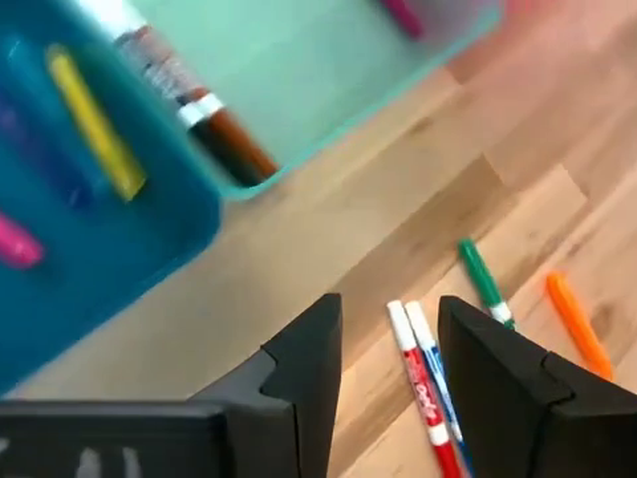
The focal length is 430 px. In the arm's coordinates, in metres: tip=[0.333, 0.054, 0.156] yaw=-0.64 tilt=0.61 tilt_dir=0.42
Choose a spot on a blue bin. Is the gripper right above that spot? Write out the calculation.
Blue bin: pixel (89, 120)
Going straight down, the gripper lands at: (293, 319)
Offset right in the picture: about -0.108 m
Offset up in the picture: about 0.098 m
Picture right, in the arm's axes = (cos(yaw), sin(yaw)) = (cos(-0.64), sin(-0.64)) = (0.802, -0.597)
Picture up, in the arm's axes = (-sin(yaw), cos(yaw)) = (0.597, 0.802)
Move = offset right * picture right + offset up * picture up = -0.108 * (0.802, -0.597) + 0.098 * (0.597, 0.802) = (-0.028, 0.143) m
New position = tip + move = (0.333, 0.054) + (-0.028, 0.143) = (0.305, 0.197) m
Distance to move = sqrt((-0.028)^2 + 0.143^2) = 0.146 m
Lined up (within 0.02 m)? 0.146 >= 0.02, so no
